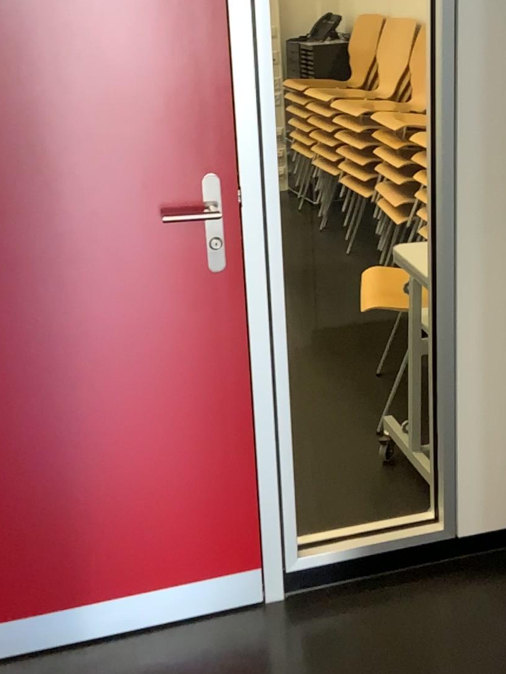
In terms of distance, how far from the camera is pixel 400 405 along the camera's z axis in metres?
3.24

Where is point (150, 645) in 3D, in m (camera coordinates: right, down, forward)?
(-0.24, 0.73, 2.47)

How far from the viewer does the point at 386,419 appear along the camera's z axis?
3.22 metres

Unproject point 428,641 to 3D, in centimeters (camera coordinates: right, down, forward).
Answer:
(42, 72, 240)

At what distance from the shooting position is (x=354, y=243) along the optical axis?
15.5 ft

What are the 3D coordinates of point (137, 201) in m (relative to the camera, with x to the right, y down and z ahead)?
(-0.25, -0.29, 2.15)

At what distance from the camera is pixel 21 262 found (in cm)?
214

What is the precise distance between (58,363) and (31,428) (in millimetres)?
164

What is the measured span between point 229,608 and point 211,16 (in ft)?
4.74

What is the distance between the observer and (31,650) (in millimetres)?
2460

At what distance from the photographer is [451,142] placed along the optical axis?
2267 mm

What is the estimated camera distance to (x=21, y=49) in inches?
78.0

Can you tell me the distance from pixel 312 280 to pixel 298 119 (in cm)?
76

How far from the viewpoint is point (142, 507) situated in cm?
242

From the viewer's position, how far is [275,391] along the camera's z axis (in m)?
2.38

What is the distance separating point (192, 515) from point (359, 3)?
220 centimetres
